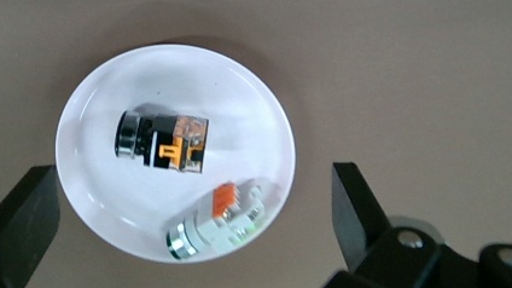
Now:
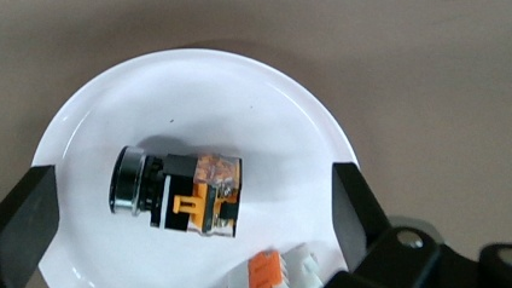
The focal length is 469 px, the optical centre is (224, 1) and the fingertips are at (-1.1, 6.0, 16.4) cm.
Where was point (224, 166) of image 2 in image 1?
[195, 125]
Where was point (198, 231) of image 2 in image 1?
[176, 169]
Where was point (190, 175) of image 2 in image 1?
[170, 131]
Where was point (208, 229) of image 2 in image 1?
[183, 167]
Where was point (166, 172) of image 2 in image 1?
[154, 129]
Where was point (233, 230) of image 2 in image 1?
[200, 168]
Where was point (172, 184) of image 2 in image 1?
[158, 137]
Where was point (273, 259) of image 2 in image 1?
[230, 189]
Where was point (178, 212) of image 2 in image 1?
[162, 156]
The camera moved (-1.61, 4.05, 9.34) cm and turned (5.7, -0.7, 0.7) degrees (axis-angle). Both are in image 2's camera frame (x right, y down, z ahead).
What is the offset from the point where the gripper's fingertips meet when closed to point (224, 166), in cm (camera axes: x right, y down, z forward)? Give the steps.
Match in image 1: (195, 125)
Lens distortion: small
With the camera's turn undone = (195, 125) rotated by (-5.7, 0.7, -0.7) degrees = (202, 177)
Parallax in x = 202 - 224 = -22 px
Pixels from centre = 202 - 224 = -22 px
Depth = (focal length * move right - pixels from centre * move ahead) / parallax = (469 * (-1.61) - (-22) * 9.34) / (-22) = (-755.09 - (-205.48)) / (-22) = -549.61 / (-22) = 25.0 cm
Right of the camera = (x - centre x) * depth / focal length = (224 - 224) * 25.0 / 469 = 0.0 cm
Down from the camera = (y - centre y) * depth / focal length = (166 - 1) * 25.0 / 469 = 8.8 cm
From the fingertips = (right, down, depth) - fingertips = (0.0, 8.8, 25.0) - (-1.1, 6.0, 16.4) = (1.1, 2.8, 8.6) cm
Would closing now pinch that exact spot? no
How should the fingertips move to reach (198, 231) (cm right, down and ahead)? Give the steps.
Match in image 1: (176, 169)
Lens distortion: small
With the camera's turn undone = (176, 169) rotated by (-5.7, 0.7, -0.7) degrees = (182, 224)
Parallax in x = 182 - 198 = -16 px
Pixels from centre = 182 - 224 = -42 px
Depth = (focal length * move right - pixels from centre * move ahead) / parallax = (469 * (-1.61) - (-42) * 9.34) / (-16) = (-755.09 - (-392.28)) / (-16) = -362.81 / (-16) = 22.7 cm
Right of the camera = (x - centre x) * depth / focal length = (198 - 224) * 22.7 / 469 = -1.3 cm
Down from the camera = (y - centre y) * depth / focal length = (231 - 1) * 22.7 / 469 = 11.1 cm
From the fingertips = (right, down, depth) - fingertips = (-1.3, 11.1, 22.7) - (-1.1, 6.0, 16.4) = (-0.2, 5.1, 6.3) cm
Would closing now pinch that exact spot? no
